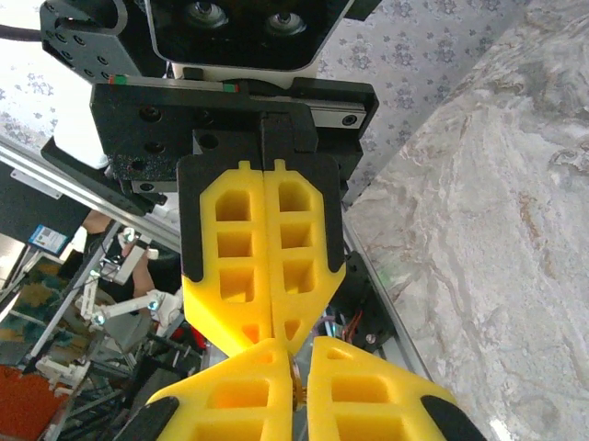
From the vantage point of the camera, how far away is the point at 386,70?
71.8 cm

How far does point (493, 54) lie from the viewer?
625 mm

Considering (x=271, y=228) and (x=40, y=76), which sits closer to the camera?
(x=271, y=228)

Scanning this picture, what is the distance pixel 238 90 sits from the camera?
122 millimetres

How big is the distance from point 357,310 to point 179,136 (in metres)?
0.47

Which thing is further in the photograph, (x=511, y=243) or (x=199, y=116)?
(x=511, y=243)

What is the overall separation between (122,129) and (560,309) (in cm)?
38.9

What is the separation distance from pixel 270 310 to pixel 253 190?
36mm

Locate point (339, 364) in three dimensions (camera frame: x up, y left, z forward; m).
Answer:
(-0.030, -0.009, 0.075)

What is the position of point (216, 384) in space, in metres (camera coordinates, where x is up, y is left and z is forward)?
(-0.032, 0.015, 0.069)

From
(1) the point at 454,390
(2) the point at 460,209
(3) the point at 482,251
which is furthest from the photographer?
(2) the point at 460,209

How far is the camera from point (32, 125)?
0.71 m

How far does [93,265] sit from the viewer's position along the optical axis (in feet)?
2.84

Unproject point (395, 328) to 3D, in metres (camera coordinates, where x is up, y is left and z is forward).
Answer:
(-0.146, -0.135, 0.486)

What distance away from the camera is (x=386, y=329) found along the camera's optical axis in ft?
1.59

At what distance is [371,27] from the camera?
0.68 meters

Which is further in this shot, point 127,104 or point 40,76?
point 40,76

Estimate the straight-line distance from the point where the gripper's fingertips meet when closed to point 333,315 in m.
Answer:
0.54

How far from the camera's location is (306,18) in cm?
8.7

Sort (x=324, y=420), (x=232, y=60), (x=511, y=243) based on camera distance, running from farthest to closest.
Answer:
(x=511, y=243)
(x=232, y=60)
(x=324, y=420)

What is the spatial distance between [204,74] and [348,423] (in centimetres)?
11.4

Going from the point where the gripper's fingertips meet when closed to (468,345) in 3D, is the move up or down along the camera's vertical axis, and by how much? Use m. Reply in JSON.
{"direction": "down", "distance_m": 0.100}

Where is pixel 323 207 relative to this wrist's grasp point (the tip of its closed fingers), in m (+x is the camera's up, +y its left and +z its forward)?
(0.040, -0.008, 0.022)

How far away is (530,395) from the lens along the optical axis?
1.035ft

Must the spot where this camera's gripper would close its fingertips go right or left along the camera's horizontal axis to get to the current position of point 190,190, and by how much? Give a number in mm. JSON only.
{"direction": "left", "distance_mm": 32}

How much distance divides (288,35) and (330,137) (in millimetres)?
65
